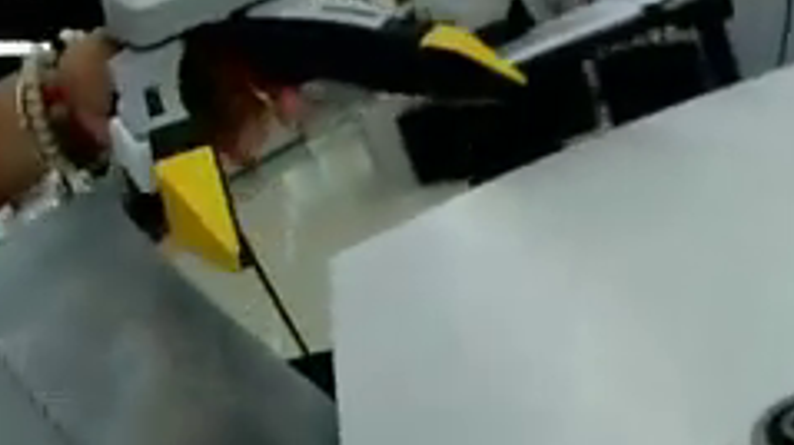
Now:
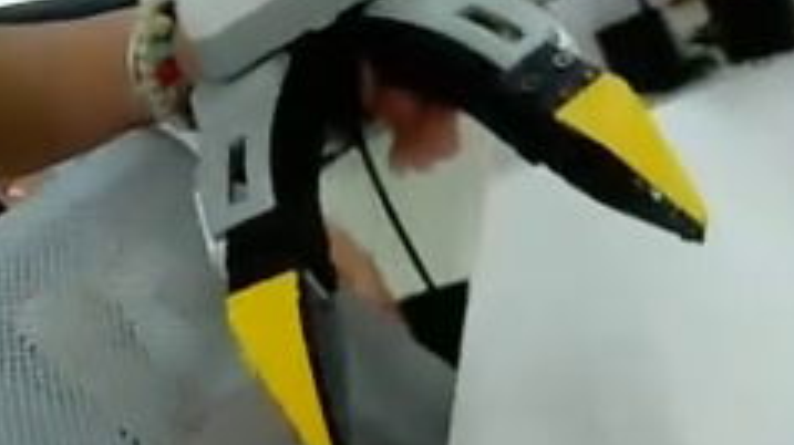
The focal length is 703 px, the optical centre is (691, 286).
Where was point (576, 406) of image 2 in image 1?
[435, 401]
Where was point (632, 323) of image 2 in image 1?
[470, 344]
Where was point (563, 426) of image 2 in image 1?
[428, 415]
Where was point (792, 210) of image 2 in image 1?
[586, 258]
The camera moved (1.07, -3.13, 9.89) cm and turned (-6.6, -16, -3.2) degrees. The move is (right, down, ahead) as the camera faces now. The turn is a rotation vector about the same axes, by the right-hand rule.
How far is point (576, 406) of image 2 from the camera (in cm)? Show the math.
Match in image 1: (435, 401)
Lens distortion: too large to triangulate
Depth by eye ≈ 25.5 cm
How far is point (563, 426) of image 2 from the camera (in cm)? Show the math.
Match in image 1: (428, 415)
Lens distortion: too large to triangulate
Depth by eye ≈ 24.7 cm
